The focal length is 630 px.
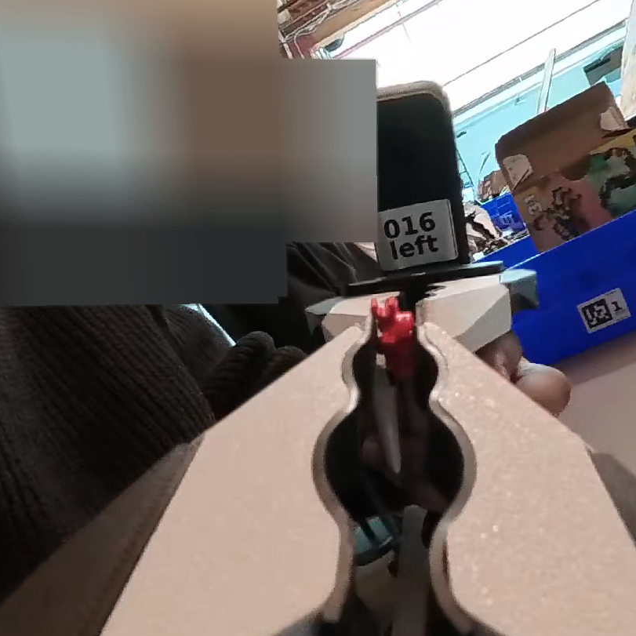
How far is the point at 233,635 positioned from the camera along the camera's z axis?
0.066 meters

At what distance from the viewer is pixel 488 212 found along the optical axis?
1.465 meters

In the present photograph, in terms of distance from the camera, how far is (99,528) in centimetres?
8.3

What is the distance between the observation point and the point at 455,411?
0.328 ft

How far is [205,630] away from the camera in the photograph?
6.7 cm

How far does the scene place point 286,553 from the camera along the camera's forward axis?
76 millimetres

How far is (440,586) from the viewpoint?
0.070 m

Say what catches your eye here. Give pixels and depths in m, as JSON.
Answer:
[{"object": "cardboard box", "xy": [582, 167], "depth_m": 0.642}]

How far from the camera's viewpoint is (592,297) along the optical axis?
0.552m
